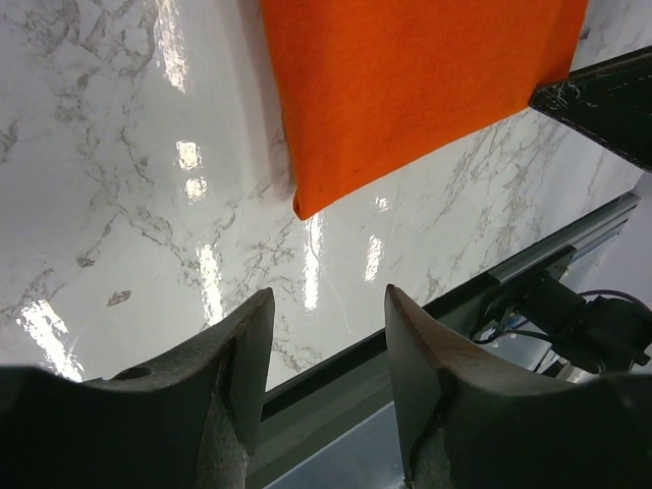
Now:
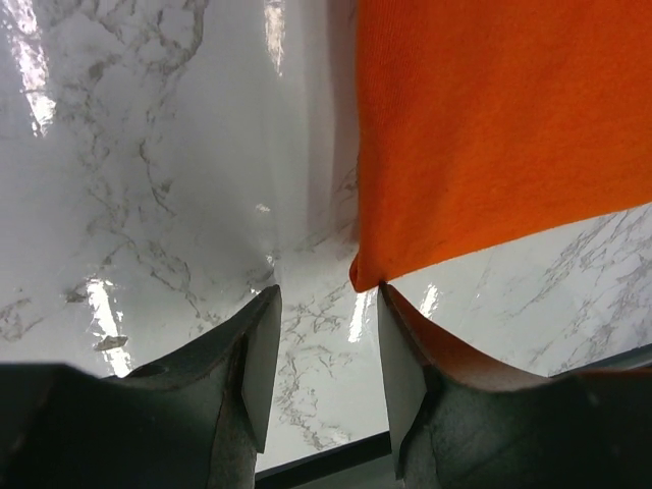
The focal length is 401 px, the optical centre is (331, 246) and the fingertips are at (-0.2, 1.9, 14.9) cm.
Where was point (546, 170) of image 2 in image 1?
[421, 104]
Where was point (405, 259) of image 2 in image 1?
[333, 188]
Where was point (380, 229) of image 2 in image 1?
[309, 167]
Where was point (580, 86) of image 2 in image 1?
[430, 38]
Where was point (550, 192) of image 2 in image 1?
[428, 120]
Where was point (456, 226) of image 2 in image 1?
[365, 157]
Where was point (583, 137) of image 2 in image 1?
[441, 75]
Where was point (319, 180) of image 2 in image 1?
[256, 140]
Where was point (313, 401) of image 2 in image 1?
[285, 327]
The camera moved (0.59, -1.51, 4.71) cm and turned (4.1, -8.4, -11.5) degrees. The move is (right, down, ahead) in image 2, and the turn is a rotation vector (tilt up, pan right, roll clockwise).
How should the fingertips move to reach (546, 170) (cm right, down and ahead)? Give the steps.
In image 1: (421, 104)
Lens distortion: small
With the camera's turn undone = (421, 104) rotated by (-4.1, 8.4, 11.5) degrees = (507, 156)
Shift in x = 507 - 546 = -39 px
Pixels from centre = 507 - 331 = 176 px
Depth = (focal length · move right - pixels from centre · move ahead) / shift = (401 · 0.59 - 176 · 4.71) / (-39) = (236.59 - 828.96) / (-39) = -592.37 / (-39) = 15.2 cm
Right of the camera = (x - centre x) · depth / focal length = (546 - 331) · 15.2 / 401 = 8.1 cm
Down from the camera = (y - centre y) · depth / focal length = (170 - 246) · 15.2 / 401 = -2.9 cm
Offset = (right, down, depth) - fingertips = (8.1, -2.9, 15.2) - (-0.2, 1.9, 14.9) = (8.3, -4.8, 0.3) cm
Between the fingers? no
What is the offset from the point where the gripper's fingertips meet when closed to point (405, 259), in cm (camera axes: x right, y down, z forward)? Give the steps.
In image 1: (333, 188)
Lens distortion: small
With the camera's turn undone = (333, 188) rotated by (-4.1, 8.4, 11.5) degrees = (400, 224)
Shift in y = 224 - 259 = -35 px
Pixels from centre = 224 - 246 = -22 px
Depth = (focal length · move down - pixels from centre · move ahead) / shift = (401 · (-1.51) - (-22) · 4.71) / (-35) = (-605.51 - (-103.62)) / (-35) = -501.89 / (-35) = 14.3 cm
Right of the camera = (x - centre x) · depth / focal length = (405 - 331) · 14.3 / 401 = 2.6 cm
Down from the camera = (y - centre y) · depth / focal length = (259 - 246) · 14.3 / 401 = 0.5 cm
Offset = (right, down, depth) - fingertips = (2.6, 0.5, 14.3) - (-0.2, 1.9, 14.9) = (2.8, -1.4, -0.6) cm
Between the fingers? maybe
